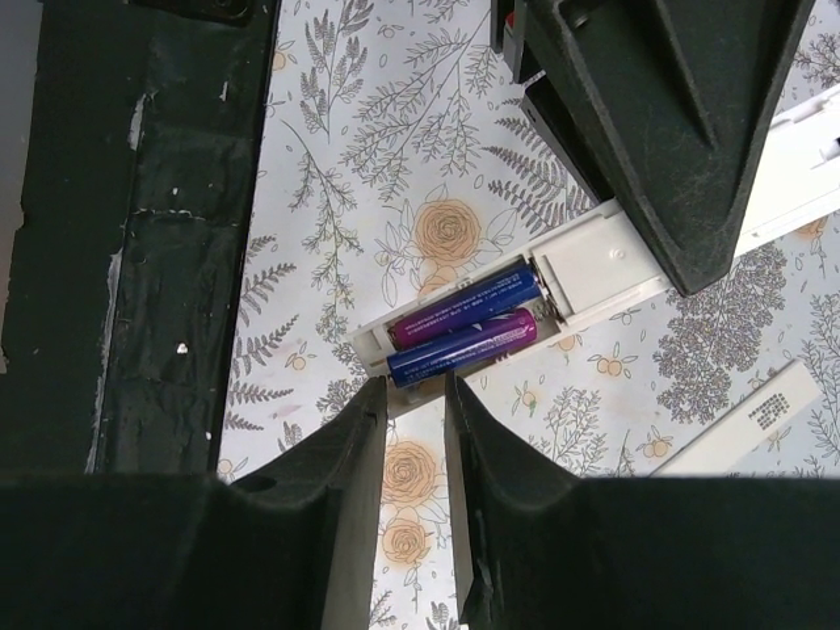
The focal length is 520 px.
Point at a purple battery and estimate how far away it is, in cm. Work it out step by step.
Pixel: (508, 331)
Endpoints: (390, 372), (534, 323)
Apparent size = √((534 − 390)² + (372 − 323)²) = 152 px
Actual size ≈ 4.2 cm
Distance = focal length × actual size ÷ apparent size = 520 × 4.2 ÷ 152 = 14.4 cm
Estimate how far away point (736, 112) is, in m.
0.12
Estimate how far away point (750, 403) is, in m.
0.33
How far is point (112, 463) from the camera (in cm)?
29.1
